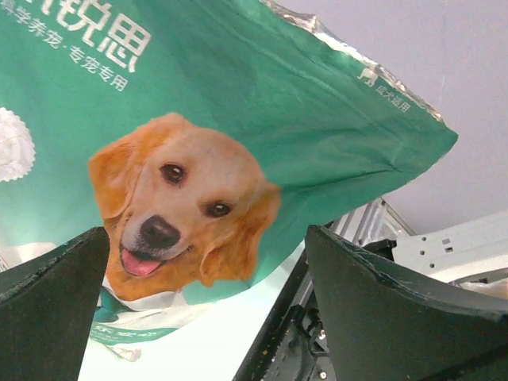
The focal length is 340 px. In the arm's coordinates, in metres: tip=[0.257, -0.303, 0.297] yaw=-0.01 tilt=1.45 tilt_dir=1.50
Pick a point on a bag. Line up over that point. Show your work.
Bag: at (186, 123)
Where the gripper would land: (149, 282)
Gap right in the picture ≈ -0.013 m (measured parallel to the ground, though from here the point appears right of the landing spot)
Gap up in the picture ≈ 0.059 m
Picture right, in the arm's axes = (cos(yaw), sin(yaw)) = (cos(-0.01), sin(-0.01)) = (1.000, -0.010)
Picture up, in the arm's axes = (-sin(yaw), cos(yaw)) = (0.010, 1.000)
Move = gap right × picture right + gap up × picture up = -0.013 × (1.000, -0.010) + 0.059 × (0.010, 1.000) = (-0.012, 0.059) m
Goal = tip + move = (0.257, -0.303) + (-0.012, 0.059) = (0.245, -0.244) m
Length of the move = √((-0.012)² + 0.059²) = 0.060 m
Lined up already (within 0.02 m)? 0.060 ≥ 0.02, so no
